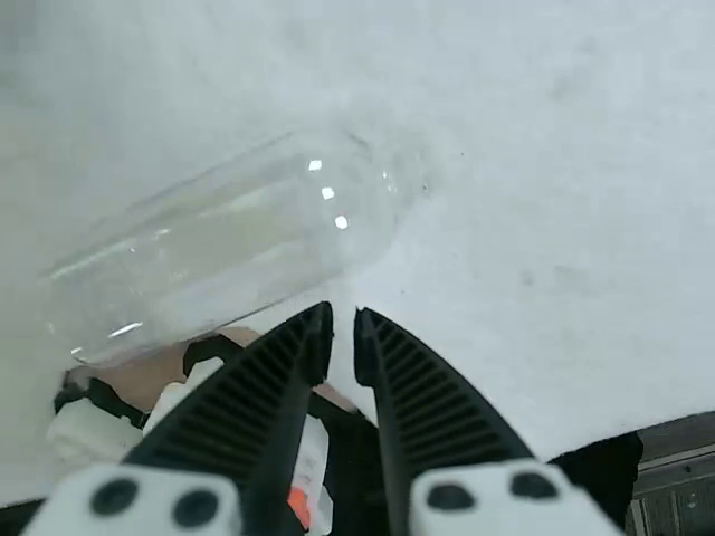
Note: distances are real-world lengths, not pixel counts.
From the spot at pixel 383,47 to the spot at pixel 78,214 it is 4.5 inches.
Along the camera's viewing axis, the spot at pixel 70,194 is 6.6 inches out.
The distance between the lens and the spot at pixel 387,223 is 6.8 inches.
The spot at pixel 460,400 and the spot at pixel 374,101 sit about 3.8 inches from each other.
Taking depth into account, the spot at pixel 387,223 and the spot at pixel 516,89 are 2.3 inches apart.
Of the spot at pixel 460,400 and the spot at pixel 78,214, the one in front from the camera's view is the spot at pixel 460,400.
